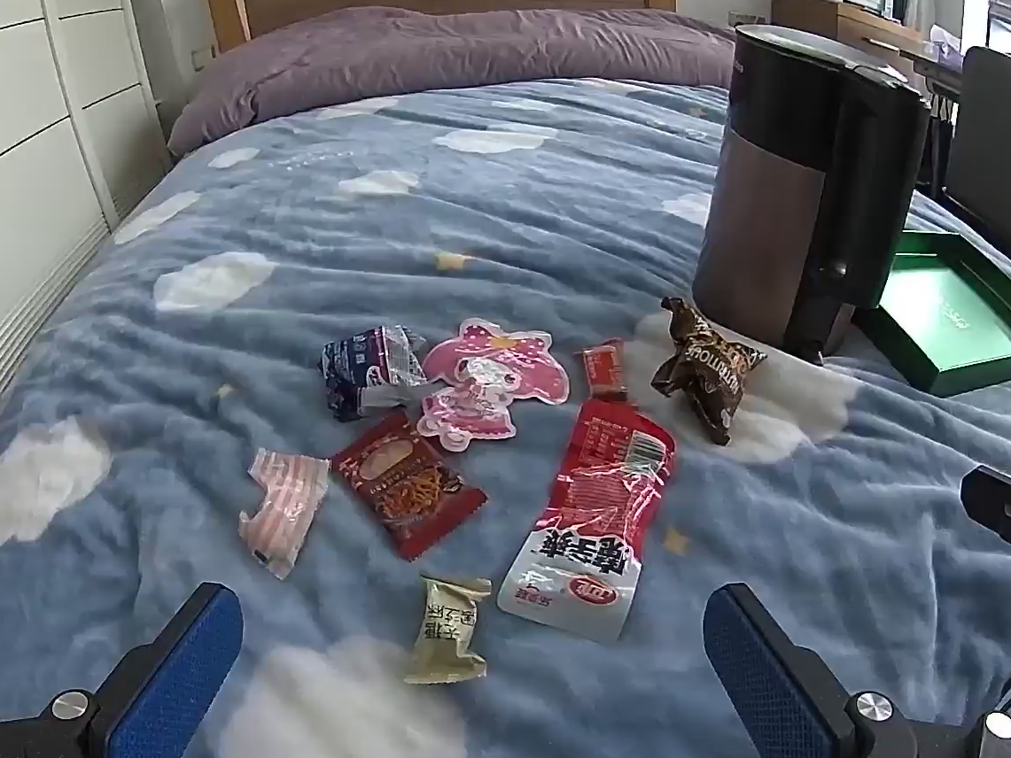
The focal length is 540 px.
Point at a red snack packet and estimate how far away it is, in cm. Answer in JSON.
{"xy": [419, 498], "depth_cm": 30.0}
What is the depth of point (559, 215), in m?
0.516
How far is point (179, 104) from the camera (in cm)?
146.0
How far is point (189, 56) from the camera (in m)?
1.370
